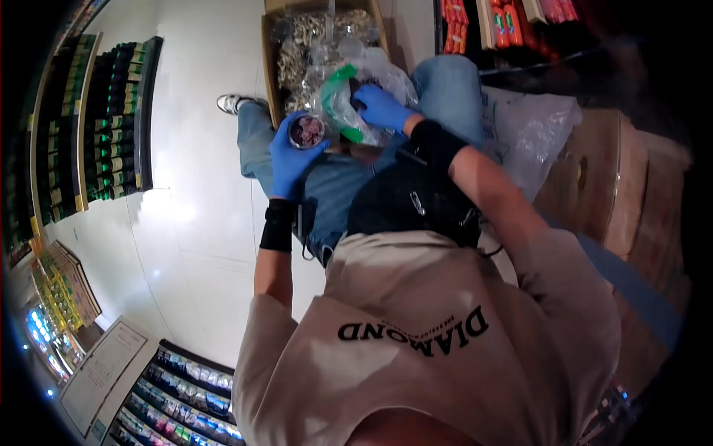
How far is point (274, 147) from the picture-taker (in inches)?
16.97

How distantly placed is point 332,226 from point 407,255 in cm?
18.3

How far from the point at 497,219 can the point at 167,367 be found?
272.3 centimetres

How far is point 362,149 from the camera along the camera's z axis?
3.183 ft

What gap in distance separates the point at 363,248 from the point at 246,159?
415mm

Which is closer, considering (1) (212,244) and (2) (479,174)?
(2) (479,174)

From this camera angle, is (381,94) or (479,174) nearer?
(479,174)

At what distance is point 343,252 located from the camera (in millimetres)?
408

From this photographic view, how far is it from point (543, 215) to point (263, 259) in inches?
26.39

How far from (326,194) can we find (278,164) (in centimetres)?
12.1

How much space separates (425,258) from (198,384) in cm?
233.9

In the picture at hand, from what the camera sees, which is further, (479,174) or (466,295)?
(479,174)

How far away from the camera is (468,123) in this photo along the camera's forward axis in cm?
40.3

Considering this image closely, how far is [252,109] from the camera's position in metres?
0.733

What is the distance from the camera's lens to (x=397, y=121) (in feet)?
1.548

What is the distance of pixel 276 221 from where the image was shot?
446mm

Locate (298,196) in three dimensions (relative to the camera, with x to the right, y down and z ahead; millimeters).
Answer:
(-108, -57, 478)

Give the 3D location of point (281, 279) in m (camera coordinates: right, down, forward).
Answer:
(-0.134, 0.112, 0.430)

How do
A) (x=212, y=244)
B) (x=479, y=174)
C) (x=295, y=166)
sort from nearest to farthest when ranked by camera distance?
(x=479, y=174) < (x=295, y=166) < (x=212, y=244)

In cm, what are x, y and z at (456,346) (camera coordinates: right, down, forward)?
(11.3, 12.9, 19.6)

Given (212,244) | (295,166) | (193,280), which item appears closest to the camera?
(295,166)

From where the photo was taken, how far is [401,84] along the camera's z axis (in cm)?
45.6

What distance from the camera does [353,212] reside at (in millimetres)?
419
